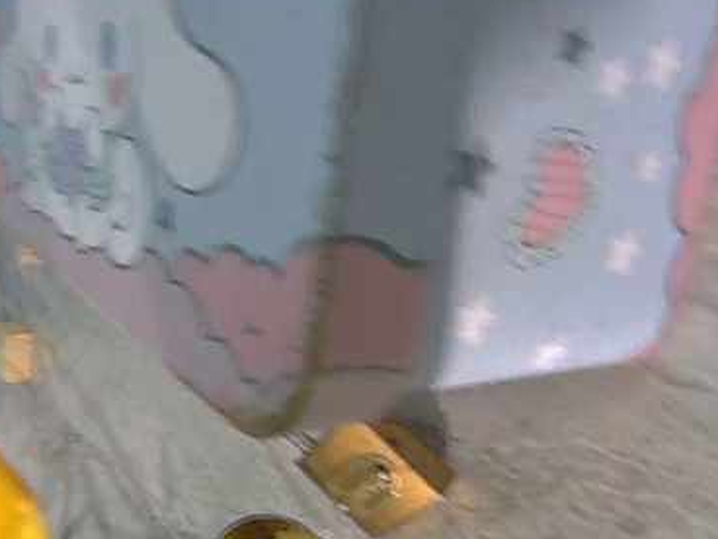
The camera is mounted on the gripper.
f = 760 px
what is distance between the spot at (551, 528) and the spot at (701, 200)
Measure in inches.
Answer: Estimated: 2.6 in.
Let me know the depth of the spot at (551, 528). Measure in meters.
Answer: The camera is 0.149 m from the spot at (551, 528).
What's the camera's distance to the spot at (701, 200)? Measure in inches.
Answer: Somewhere near 4.9 in.
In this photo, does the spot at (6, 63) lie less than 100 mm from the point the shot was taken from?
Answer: nope
